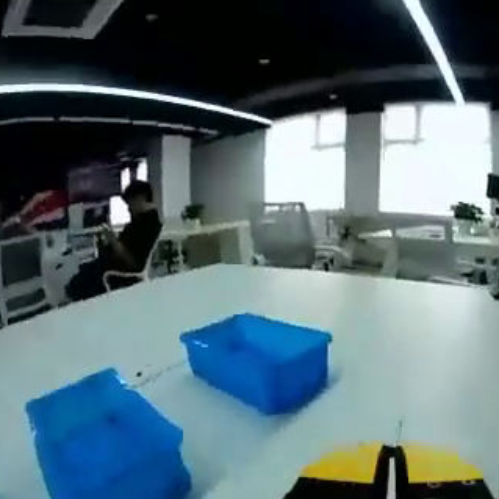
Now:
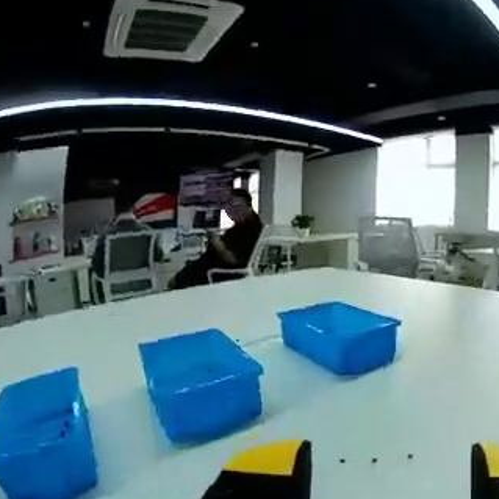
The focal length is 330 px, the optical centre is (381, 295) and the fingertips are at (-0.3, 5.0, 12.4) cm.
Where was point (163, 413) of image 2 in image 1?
out of view
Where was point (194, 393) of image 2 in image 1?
[108, 484]
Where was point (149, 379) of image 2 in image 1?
[45, 466]
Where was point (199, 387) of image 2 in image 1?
[112, 474]
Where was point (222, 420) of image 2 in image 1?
out of view
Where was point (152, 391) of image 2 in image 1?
[54, 489]
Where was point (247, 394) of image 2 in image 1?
[170, 472]
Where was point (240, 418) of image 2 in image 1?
[168, 498]
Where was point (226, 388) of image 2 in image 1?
[143, 468]
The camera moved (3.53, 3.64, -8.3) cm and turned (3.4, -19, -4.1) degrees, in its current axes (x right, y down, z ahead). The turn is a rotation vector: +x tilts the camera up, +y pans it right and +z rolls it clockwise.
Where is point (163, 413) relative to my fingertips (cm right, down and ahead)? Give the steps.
In image 1: out of view, so can't triangulate
Depth by eye ≈ 24.1 cm
Right of the camera ≈ -20.2 cm
Down from the camera ≈ 10.9 cm
Offset = (right, down, depth) - fingertips = (-20.2, 10.9, 24.1) - (-0.3, 5.0, 12.4) = (-19.9, 5.9, 11.7) cm
Would the fingertips close on that exact spot? no
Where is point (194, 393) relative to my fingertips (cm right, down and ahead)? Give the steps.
In image 1: (108, 484)
Lens distortion: too large to triangulate
Depth by eye ≈ 26.1 cm
Right of the camera ≈ -17.4 cm
Down from the camera ≈ 9.0 cm
Offset = (right, down, depth) - fingertips = (-17.4, 9.0, 26.1) - (-0.3, 5.0, 12.4) = (-17.1, 4.0, 13.7) cm
Would the fingertips close on that exact spot? no
